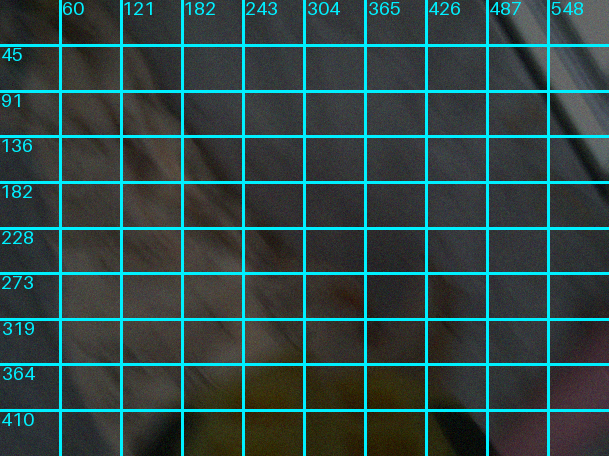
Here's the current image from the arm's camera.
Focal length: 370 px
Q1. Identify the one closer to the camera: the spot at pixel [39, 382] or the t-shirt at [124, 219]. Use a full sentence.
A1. Of the spot at pixel [39, 382] and the t-shirt at [124, 219], the one in front from the camera's view is the t-shirt at [124, 219].

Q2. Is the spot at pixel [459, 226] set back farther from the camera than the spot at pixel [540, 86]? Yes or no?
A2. Yes

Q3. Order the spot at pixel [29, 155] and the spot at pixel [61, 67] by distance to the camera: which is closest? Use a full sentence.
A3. Of the spot at pixel [29, 155] and the spot at pixel [61, 67], nearest the camera position is the spot at pixel [61, 67].

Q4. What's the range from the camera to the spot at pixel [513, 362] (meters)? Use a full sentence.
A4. Measured from the camera, the spot at pixel [513, 362] is 0.20 meters away.

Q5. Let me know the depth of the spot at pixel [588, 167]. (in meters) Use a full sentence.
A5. The distance between the lens and the spot at pixel [588, 167] is 0.17 meters.

